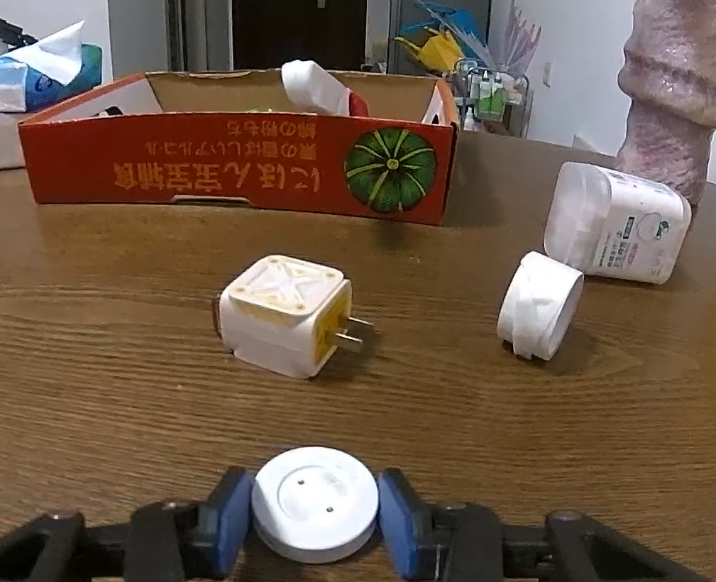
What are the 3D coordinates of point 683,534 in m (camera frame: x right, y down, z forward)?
(0.126, 0.086, 0.157)

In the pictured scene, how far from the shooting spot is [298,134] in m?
0.332

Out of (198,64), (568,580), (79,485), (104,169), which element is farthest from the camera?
(198,64)

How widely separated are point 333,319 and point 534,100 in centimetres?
194.8

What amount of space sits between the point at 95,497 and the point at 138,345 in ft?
0.287

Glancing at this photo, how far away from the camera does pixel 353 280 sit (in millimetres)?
287

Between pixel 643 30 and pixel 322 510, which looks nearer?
pixel 322 510

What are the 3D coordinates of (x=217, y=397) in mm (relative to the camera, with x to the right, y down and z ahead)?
(-56, 42, 204)

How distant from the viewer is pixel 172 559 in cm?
6.9

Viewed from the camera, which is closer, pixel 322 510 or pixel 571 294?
pixel 322 510

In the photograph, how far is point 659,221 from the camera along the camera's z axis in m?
0.286

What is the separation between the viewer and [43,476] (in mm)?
160

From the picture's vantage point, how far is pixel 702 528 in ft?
0.519

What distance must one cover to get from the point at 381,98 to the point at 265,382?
40.2 cm

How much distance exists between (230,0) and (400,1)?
2.259 meters

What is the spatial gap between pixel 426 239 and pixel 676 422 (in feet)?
0.624

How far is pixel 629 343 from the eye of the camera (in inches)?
10.14

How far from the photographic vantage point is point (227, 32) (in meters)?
4.283

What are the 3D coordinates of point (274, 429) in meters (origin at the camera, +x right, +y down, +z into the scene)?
(-0.031, 0.052, 0.192)

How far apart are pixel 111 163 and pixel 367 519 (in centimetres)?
32.8

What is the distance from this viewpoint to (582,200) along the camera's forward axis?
293 millimetres

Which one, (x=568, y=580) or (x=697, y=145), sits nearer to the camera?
(x=568, y=580)

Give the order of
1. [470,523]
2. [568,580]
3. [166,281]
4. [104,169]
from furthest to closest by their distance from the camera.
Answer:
[104,169]
[166,281]
[470,523]
[568,580]
